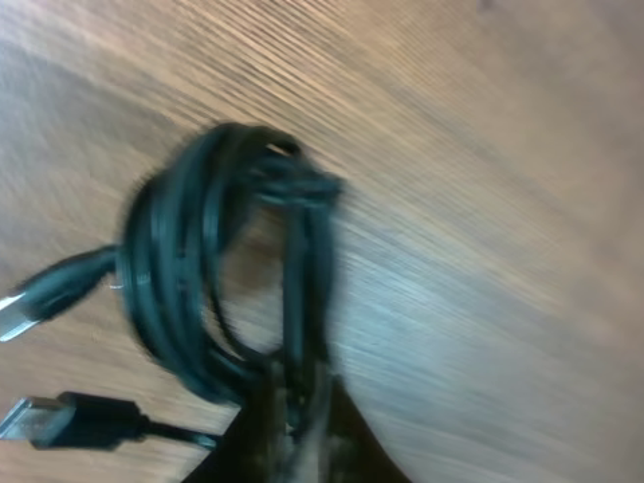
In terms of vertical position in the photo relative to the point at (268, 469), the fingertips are further up.
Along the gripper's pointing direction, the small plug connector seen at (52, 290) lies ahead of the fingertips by 4.9 centimetres.
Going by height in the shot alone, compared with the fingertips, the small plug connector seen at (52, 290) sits higher.
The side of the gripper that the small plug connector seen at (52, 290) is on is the left.
